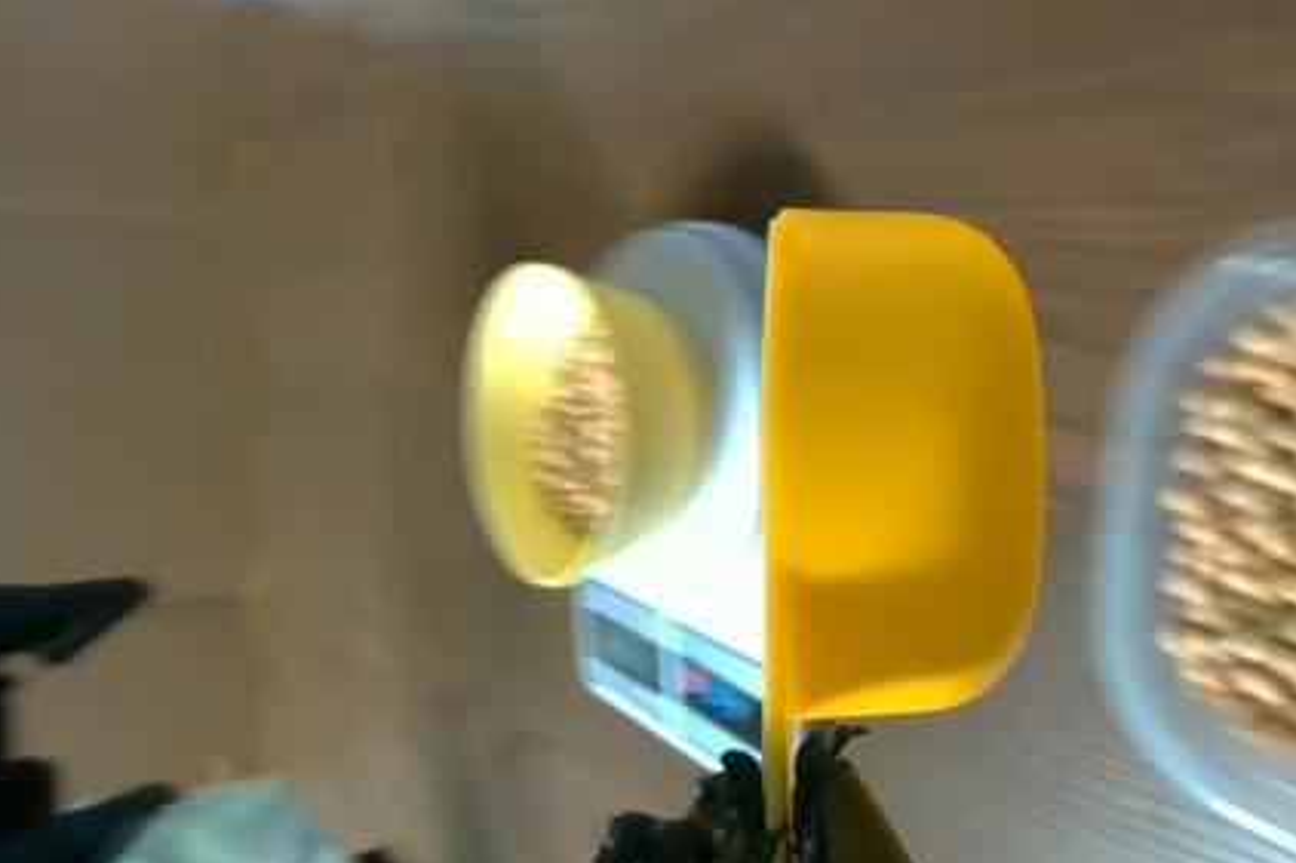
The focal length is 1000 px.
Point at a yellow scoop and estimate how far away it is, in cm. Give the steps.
Pixel: (901, 357)
Edges: (902, 216), (902, 710)
Size in the image = 710 - 216 = 494 px
Actual size: about 5.4 cm
Distance = focal length * actual size / size in the image = 1000 * 5.4 / 494 = 10.9 cm
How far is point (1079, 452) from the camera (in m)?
0.291
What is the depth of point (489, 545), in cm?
60.4
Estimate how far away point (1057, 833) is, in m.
0.306
